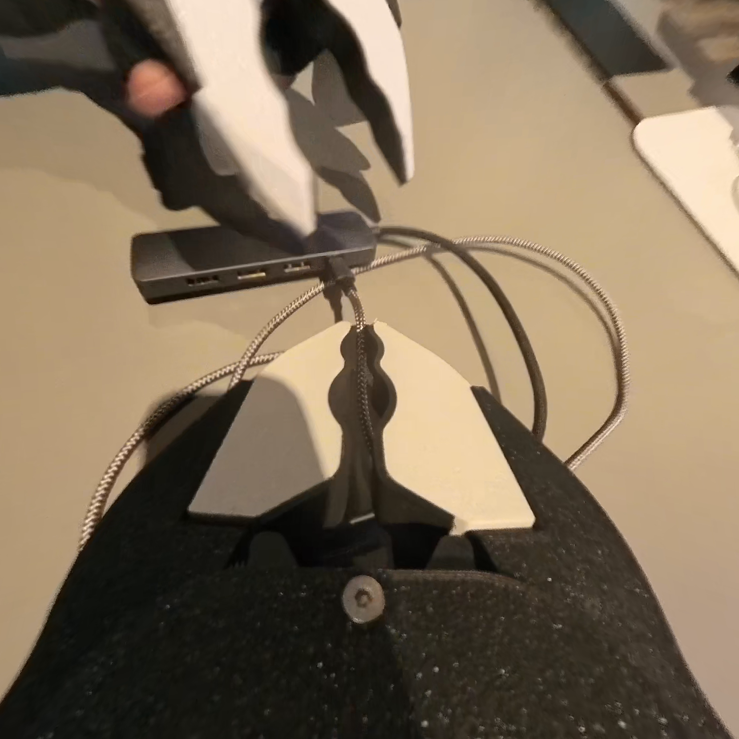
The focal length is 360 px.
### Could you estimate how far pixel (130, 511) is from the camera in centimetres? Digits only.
6.3

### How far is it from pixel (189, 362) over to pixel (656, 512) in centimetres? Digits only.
22.8

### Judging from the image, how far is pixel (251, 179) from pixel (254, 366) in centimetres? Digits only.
7.6

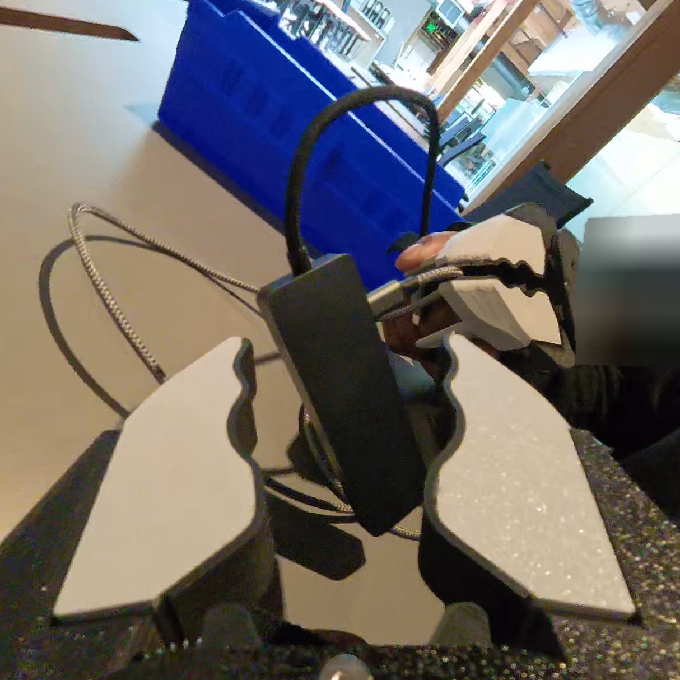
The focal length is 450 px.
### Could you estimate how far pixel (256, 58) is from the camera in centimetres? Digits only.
34.6

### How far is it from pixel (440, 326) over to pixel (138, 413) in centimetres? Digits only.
18.0

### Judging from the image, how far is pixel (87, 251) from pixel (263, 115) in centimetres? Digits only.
20.2

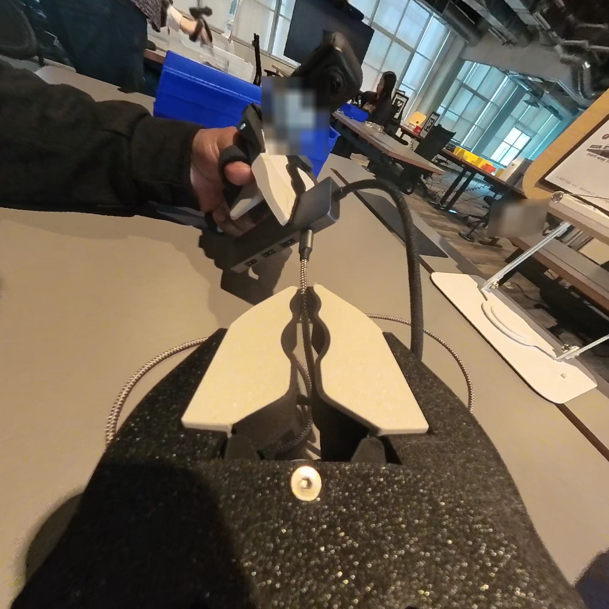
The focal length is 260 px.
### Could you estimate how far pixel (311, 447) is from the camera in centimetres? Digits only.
16.7

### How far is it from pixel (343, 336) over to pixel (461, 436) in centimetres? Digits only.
4.3

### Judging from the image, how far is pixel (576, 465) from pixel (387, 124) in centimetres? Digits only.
442.1

